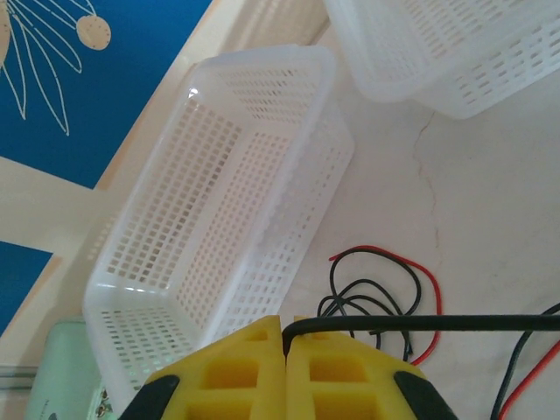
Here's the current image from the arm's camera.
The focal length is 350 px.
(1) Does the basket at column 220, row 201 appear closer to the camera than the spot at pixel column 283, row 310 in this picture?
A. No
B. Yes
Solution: A
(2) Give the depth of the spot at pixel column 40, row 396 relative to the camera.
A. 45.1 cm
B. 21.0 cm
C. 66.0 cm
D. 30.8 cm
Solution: A
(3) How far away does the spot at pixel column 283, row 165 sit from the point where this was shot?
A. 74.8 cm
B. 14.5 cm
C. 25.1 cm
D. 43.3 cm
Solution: C
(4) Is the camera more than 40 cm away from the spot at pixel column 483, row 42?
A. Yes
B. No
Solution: B
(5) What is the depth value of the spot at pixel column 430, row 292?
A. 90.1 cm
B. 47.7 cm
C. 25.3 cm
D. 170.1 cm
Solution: C
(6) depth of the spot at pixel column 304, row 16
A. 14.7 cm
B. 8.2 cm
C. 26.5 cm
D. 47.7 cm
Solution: D
